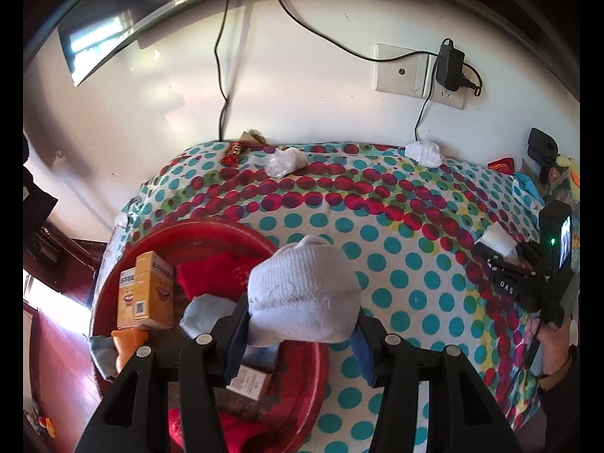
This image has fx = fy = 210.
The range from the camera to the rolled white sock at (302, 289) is 0.082 metres.
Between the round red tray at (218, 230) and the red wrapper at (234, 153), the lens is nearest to the round red tray.
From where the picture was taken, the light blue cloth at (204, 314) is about 0.173 metres away.
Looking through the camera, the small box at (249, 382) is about 0.161 metres away.
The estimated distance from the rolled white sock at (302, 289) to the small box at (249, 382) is 0.143 metres.
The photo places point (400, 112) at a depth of 0.292 metres.
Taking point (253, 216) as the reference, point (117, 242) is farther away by 0.204 metres.
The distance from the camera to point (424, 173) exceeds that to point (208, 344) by 0.249 metres.
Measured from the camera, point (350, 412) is 0.159 metres away.
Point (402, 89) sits 0.250 metres from the camera.
